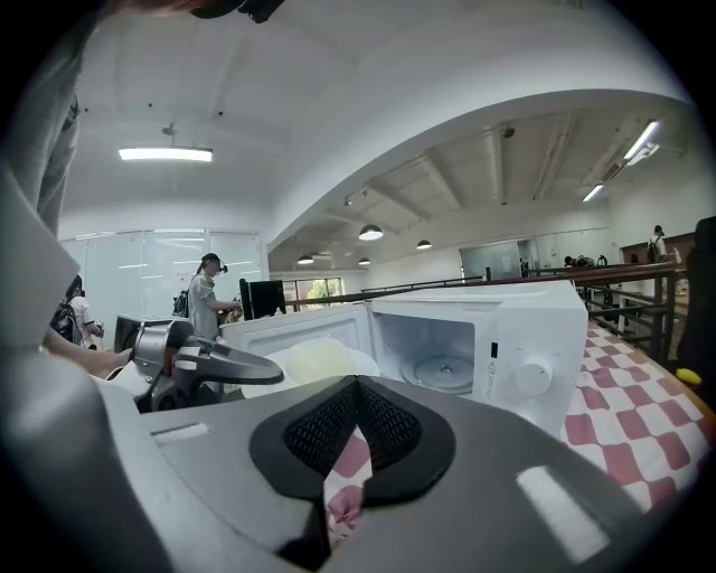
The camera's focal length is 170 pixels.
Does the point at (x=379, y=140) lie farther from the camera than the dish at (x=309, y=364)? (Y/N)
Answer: Y
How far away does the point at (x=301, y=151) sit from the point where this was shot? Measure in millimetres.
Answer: 2078 mm
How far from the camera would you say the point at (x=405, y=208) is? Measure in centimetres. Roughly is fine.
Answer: 444 cm
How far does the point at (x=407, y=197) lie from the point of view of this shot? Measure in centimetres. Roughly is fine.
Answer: 425 cm
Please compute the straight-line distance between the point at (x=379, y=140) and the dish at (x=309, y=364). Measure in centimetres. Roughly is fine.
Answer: 180 cm
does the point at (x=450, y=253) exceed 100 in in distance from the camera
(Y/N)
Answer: Y
